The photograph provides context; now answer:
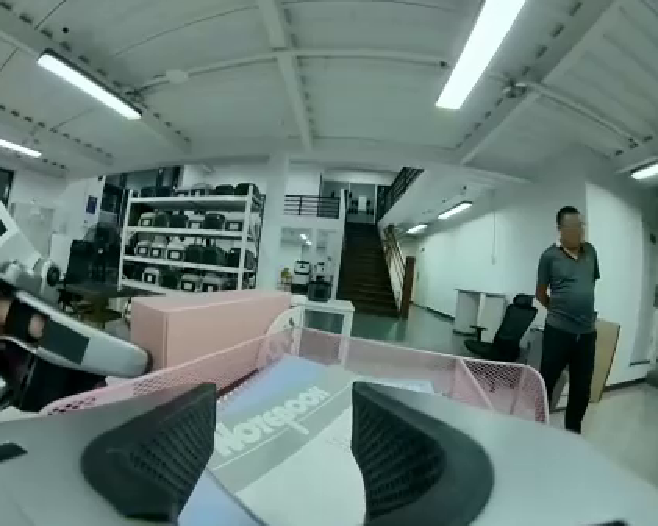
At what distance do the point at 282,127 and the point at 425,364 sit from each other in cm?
317.5

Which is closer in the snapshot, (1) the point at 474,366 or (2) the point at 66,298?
(1) the point at 474,366

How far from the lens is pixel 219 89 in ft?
6.477

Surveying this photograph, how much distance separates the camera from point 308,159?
10.428 feet

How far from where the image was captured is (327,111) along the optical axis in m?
2.417

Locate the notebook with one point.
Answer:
(324, 489)

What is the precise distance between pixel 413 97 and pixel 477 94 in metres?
0.616

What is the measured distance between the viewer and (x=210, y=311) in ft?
0.683

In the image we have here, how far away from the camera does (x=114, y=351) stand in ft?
0.408

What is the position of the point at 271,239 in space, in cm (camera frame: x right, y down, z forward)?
(-75.2, -31.3, 302.5)

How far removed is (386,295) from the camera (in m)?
4.735

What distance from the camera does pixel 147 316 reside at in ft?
0.531

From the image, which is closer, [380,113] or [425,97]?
[425,97]

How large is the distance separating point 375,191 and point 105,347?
5553 mm

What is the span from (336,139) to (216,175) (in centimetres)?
316.1

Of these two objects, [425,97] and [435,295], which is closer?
[425,97]

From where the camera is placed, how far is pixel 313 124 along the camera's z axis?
105.35 inches

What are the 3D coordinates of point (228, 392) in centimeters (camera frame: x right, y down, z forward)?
(-9.6, 13.1, 20.3)
